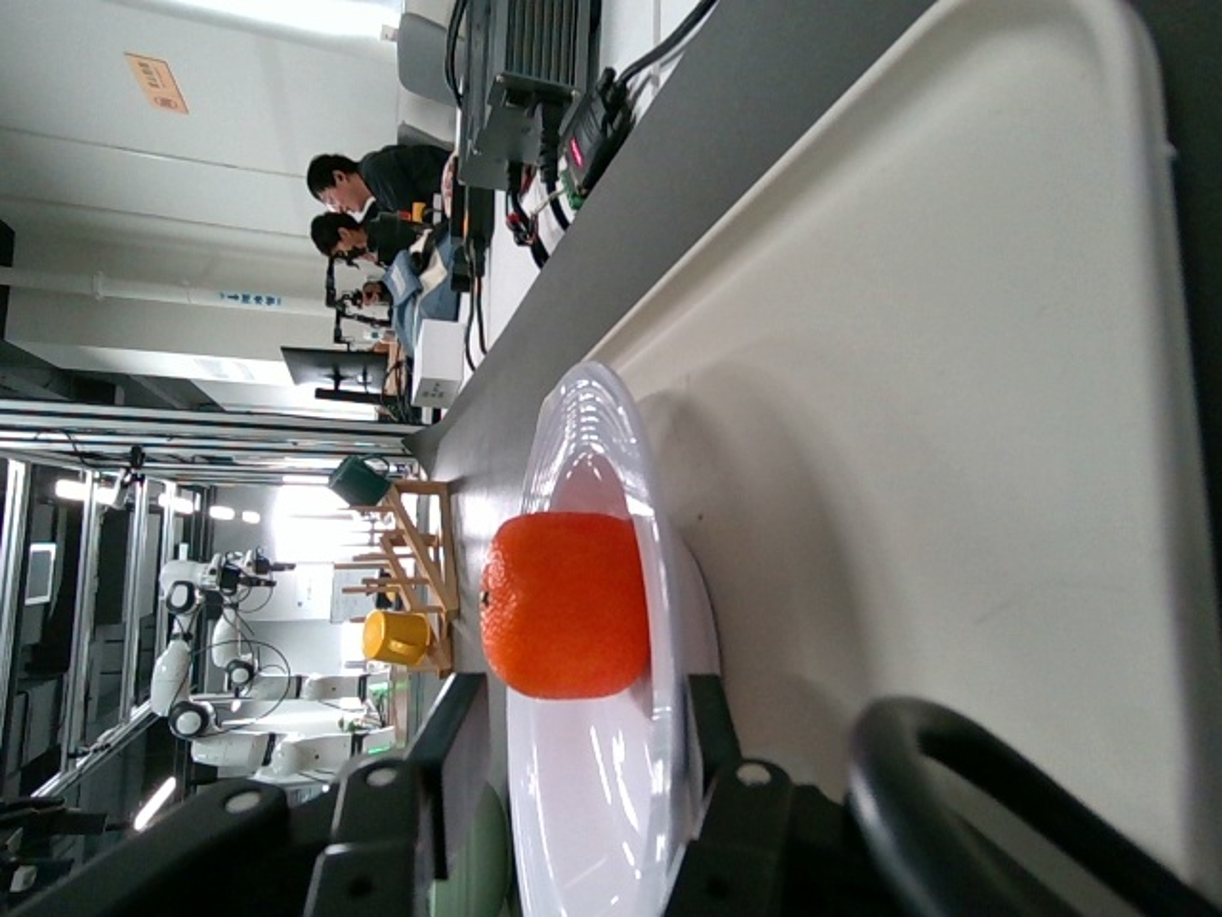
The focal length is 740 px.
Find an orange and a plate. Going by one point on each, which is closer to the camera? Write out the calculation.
Orange: pixel (562, 600), depth ≈ 23.3 cm
Plate: pixel (604, 784), depth ≈ 27.9 cm
Comparison: 23.3 < 27.9
Answer: orange
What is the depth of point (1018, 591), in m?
0.119
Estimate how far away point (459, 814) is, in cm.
13.9
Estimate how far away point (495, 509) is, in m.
0.674
